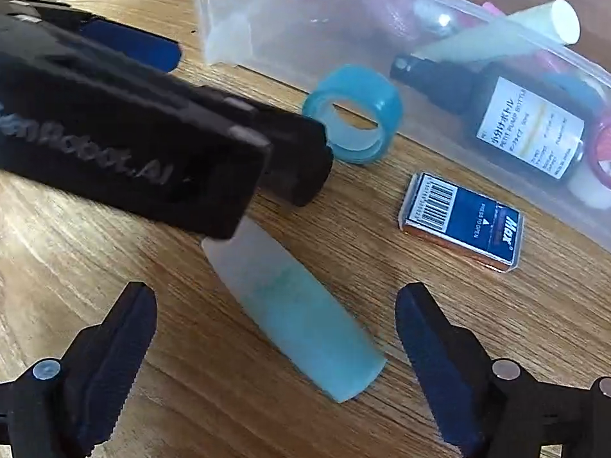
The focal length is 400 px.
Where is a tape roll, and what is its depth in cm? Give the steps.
Position in the image: (361, 86)
Edges: (329, 74), (386, 151)
Span in pixels = √((386 - 329)² + (151 - 74)²) = 96 px
True span ≈ 3.7 cm
Distance from the camera = focal length · true span / span in pixels = 400 · 3.7 / 96 = 15.4 cm
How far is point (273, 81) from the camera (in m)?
0.204
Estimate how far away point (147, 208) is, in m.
0.066
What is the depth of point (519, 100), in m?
0.122
